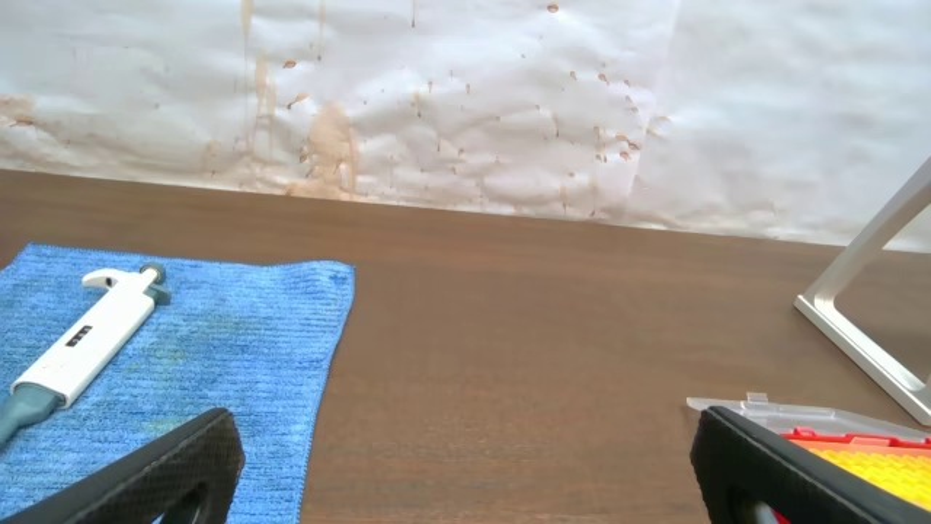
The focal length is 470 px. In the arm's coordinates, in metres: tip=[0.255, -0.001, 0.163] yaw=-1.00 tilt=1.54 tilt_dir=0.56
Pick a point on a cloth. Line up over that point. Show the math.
Cloth: at (230, 348)
Where the gripper would land: below the image
Error right in the image ≈ -0.158 m
Error up in the image ≈ 0.194 m
Image right, in the arm's axes = (cos(yaw), sin(yaw)) = (cos(-1.00), sin(-1.00)) = (0.540, -0.841)
Image up, in the arm's axes = (-sin(yaw), cos(yaw)) = (0.841, 0.540)
Move = error right · image right + error up · image up = -0.158 · (0.540, -0.841) + 0.194 · (0.841, 0.540) = (0.078, 0.238) m
Goal = tip + move = (0.255, -0.001) + (0.078, 0.238) = (0.333, 0.237) m
Length of the move = √(0.078² + 0.238²) = 0.250 m
Lined up to begin with (within 0.02 m)? 0.250 ≥ 0.02, so no
